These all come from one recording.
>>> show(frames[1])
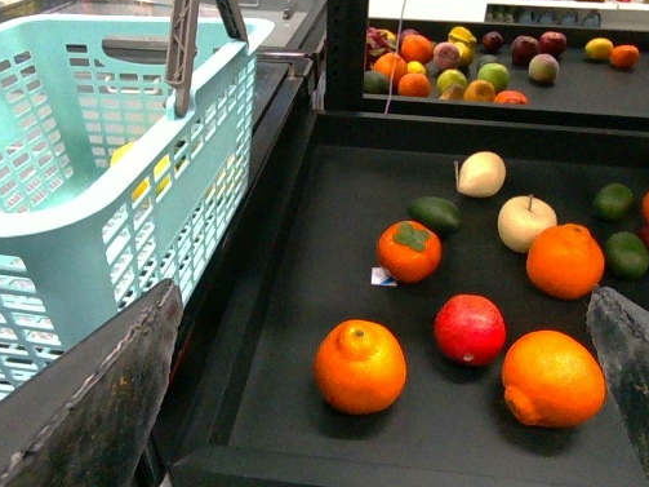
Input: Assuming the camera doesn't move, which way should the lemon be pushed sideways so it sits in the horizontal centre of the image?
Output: left
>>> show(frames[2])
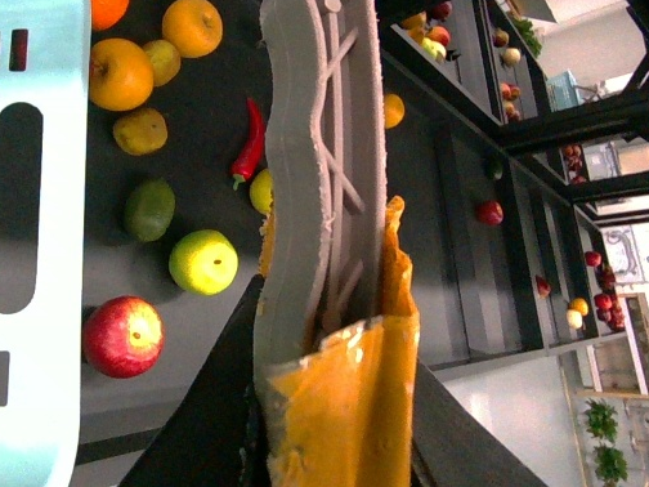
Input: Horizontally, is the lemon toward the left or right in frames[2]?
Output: left
